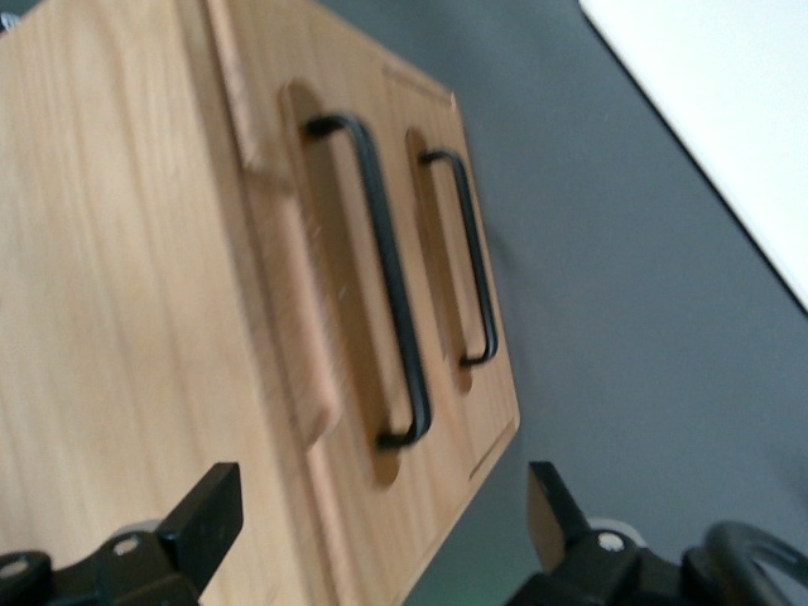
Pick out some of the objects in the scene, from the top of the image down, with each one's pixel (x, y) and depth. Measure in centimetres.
1. white panel: [730, 77], 37.2 cm
2. wooden cabinet: [231, 230], 19.2 cm

